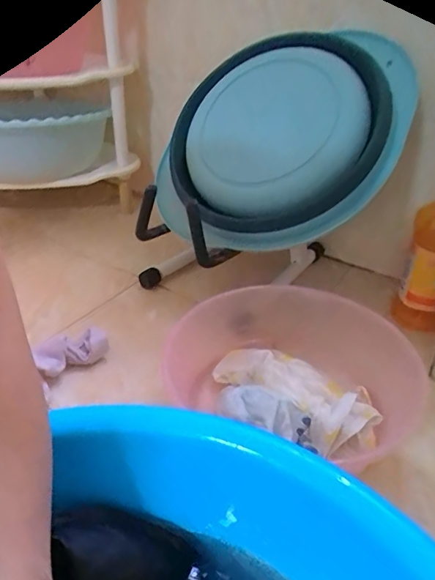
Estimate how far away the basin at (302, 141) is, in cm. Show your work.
Opposite edges: (168, 144), (405, 144)
Physical size ≈ 34.3 cm
Apparent size = 405 - 168 = 237 px
Focal length ≈ 460 px
Distance = focal length × physical size / apparent size = 460 × 34.3 / 237 = 66.6 cm
